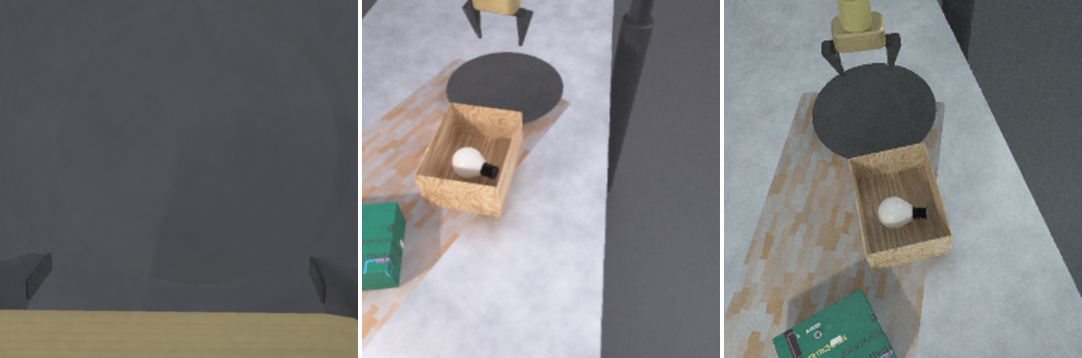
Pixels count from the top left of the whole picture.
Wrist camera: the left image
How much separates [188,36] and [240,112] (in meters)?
0.048

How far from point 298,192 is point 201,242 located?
0.062 meters

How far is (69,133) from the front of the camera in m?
0.286

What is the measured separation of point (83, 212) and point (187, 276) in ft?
0.227

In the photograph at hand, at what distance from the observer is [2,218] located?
0.955ft

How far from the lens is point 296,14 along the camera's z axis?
0.848ft

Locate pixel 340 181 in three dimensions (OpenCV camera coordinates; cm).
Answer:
(8.9, 0.1, 27.9)

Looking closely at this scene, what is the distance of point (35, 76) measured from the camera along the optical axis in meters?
0.274

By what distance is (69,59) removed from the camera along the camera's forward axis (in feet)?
0.900

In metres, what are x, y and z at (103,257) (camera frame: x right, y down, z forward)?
(-0.043, 0.044, 0.300)

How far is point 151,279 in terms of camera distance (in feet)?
0.990

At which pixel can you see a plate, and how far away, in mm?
(195, 146), 282 mm

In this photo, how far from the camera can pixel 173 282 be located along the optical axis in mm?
302

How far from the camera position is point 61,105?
0.925 feet
